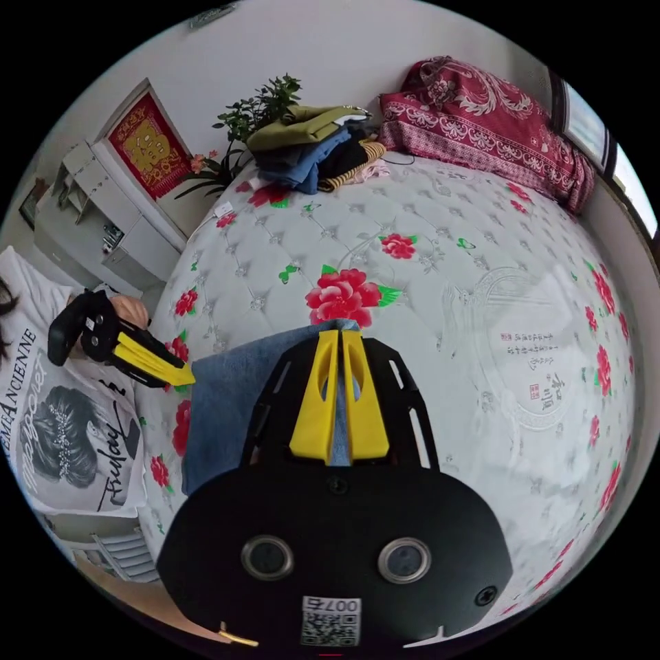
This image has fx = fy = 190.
Operator: Depth of pixel (421, 380) from the viewer? Answer in m.
Robot: 0.261 m.
Operator: How far is pixel (416, 315) from me, looking through this camera? Answer in m.
Robot: About 0.299 m.
Operator: From the camera, how far is pixel (408, 284)? Answer in m.
Robot: Maybe 0.321 m.
Operator: What is the depth value of pixel (402, 268)? Answer in m.
Robot: Depth: 0.336 m.
Operator: Please report the distance between the lens and pixel (465, 274). Answer in m.
Robot: The depth is 0.313 m.
Operator: depth from camera for pixel (281, 283)
Answer in m.
Robot: It's about 0.363 m away.
Operator: Pixel (496, 408) is how far from the camera? Answer in m.
Robot: I'd say 0.224 m.
